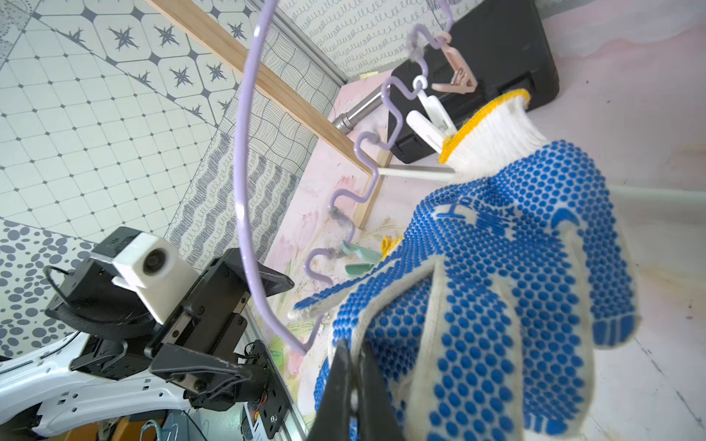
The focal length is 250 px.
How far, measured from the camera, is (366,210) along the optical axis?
1.587 feet

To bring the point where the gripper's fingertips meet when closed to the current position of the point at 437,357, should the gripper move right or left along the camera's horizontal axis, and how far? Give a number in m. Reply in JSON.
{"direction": "right", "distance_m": 0.030}

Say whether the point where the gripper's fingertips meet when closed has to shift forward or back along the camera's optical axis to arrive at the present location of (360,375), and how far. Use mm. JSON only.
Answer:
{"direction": "back", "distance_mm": 20}

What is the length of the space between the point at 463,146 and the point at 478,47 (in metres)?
0.280

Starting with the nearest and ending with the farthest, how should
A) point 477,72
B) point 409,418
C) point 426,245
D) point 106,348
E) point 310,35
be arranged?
1. point 409,418
2. point 426,245
3. point 106,348
4. point 477,72
5. point 310,35

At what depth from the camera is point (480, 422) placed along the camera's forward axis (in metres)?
0.078

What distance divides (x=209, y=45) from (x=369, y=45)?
0.417 metres

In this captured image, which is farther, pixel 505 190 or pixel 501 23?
pixel 501 23

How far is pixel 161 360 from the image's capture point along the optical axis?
197mm

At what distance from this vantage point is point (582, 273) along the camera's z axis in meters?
0.106

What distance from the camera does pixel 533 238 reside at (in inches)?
4.80

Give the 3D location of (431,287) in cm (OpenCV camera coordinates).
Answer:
(3.5, 2.8, 10.5)

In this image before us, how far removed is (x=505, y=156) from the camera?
15.3 centimetres

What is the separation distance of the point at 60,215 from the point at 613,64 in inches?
37.65

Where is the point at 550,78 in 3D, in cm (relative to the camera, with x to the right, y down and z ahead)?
(23.3, -14.9, 28.6)

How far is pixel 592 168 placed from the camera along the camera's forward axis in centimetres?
12.7

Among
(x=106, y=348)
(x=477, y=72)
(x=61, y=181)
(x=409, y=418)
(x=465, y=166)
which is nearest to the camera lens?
(x=409, y=418)

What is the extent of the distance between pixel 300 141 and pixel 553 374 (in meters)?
0.790

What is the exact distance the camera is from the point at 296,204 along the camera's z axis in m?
0.734

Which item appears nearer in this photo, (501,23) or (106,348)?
(106,348)

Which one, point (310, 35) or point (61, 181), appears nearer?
point (61, 181)

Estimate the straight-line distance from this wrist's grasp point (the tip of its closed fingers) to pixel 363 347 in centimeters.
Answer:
1.2

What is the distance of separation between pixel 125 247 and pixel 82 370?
0.679 ft

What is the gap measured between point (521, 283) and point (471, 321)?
0.113 ft

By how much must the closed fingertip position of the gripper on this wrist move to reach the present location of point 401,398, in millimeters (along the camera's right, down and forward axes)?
(17, 8, -10)

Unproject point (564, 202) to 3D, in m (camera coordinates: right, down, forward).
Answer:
(0.109, -0.006, 0.125)

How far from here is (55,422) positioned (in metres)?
0.347
